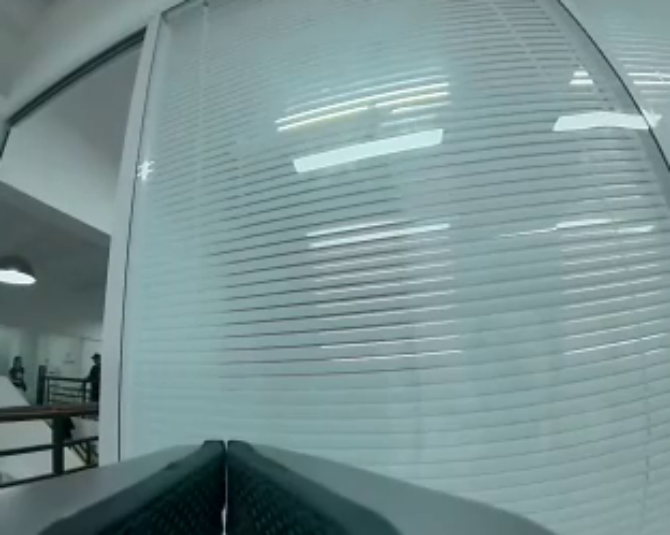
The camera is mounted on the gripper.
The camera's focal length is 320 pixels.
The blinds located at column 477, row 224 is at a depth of 53.0 centimetres.
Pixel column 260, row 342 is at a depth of 51.7 centimetres.
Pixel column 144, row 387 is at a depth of 50.6 centimetres.
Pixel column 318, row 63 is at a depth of 67.7 centimetres.
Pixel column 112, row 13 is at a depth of 93.4 centimetres.
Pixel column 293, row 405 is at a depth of 48.2 centimetres.
